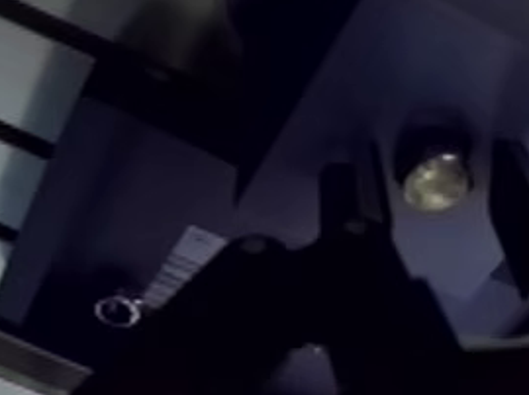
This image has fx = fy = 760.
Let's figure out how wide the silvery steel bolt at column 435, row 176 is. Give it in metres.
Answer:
0.016 metres or so.
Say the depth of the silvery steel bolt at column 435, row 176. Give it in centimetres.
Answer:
That's 18.0 centimetres.
